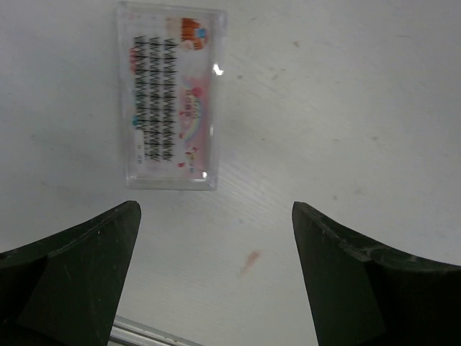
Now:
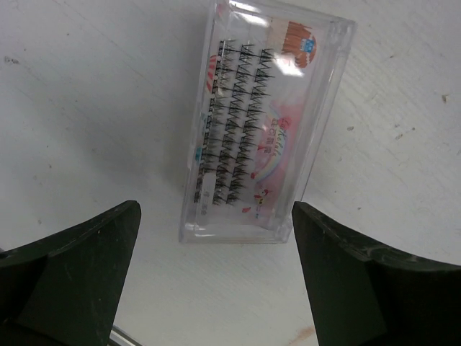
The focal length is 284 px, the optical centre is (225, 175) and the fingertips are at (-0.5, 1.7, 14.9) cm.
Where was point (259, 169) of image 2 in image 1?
[185, 130]
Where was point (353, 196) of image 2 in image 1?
[256, 130]
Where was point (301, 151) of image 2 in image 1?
[214, 113]
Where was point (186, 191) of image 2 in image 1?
[128, 150]
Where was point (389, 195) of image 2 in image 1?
[281, 123]
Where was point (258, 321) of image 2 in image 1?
[212, 258]
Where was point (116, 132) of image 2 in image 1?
[55, 116]
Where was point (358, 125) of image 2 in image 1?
[244, 73]
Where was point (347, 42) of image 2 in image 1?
[225, 23]
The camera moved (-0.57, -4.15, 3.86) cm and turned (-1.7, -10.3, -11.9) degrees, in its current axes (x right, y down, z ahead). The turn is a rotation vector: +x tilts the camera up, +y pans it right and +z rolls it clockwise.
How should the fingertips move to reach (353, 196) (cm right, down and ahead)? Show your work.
Match in image 1: (256, 130)
Lens distortion: small
With the camera's turn undone = (256, 130) rotated by (1.7, 10.3, 11.9) degrees = (319, 133)
Disparity in y = 133 - 196 = -63 px
Pixels from centre = 133 - 175 = -42 px
Depth = (focal length * move down - pixels from centre * move ahead) / disparity = (284 * (-4.15) - (-42) * 3.86) / (-63) = (-1178.6 - (-162.12)) / (-63) = -1016.48 / (-63) = 16.1 cm
Right of the camera = (x - centre x) * depth / focal length = (353 - 225) * 16.1 / 284 = 7.3 cm
Down from the camera = (y - centre y) * depth / focal length = (196 - 175) * 16.1 / 284 = 1.2 cm
From the fingertips = (right, down, depth) - fingertips = (7.3, 1.2, 16.1) - (-0.5, 1.7, 14.9) = (7.8, -0.5, 1.2) cm
Would the fingertips close on that exact spot? no
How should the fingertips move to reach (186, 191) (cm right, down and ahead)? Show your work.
Match in image 1: (128, 150)
Lens distortion: small
With the camera's turn undone = (128, 150) rotated by (1.7, 10.3, 11.9) degrees = (189, 129)
Disparity in y = 129 - 191 = -62 px
Pixels from centre = 129 - 175 = -46 px
Depth = (focal length * move down - pixels from centre * move ahead) / disparity = (284 * (-4.15) - (-46) * 3.86) / (-62) = (-1178.6 - (-177.56)) / (-62) = -1001.04 / (-62) = 16.1 cm
Right of the camera = (x - centre x) * depth / focal length = (186 - 225) * 16.1 / 284 = -2.2 cm
Down from the camera = (y - centre y) * depth / focal length = (191 - 175) * 16.1 / 284 = 0.9 cm
From the fingertips = (right, down, depth) - fingertips = (-2.2, 0.9, 16.1) - (-0.5, 1.7, 14.9) = (-1.7, -0.8, 1.2) cm
Would the fingertips close on that exact spot? maybe
